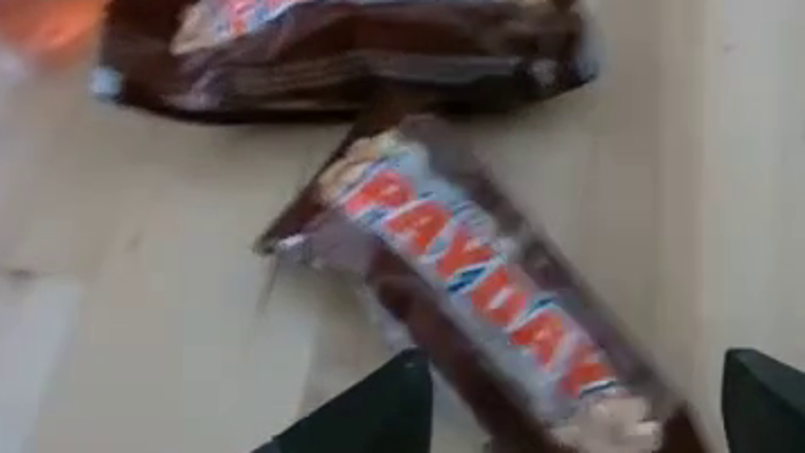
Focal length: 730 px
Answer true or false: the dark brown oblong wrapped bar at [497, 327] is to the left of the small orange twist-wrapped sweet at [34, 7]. false
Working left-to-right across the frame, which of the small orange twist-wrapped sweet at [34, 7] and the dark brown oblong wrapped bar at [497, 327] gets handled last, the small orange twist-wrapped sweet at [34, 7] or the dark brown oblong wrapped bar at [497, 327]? the dark brown oblong wrapped bar
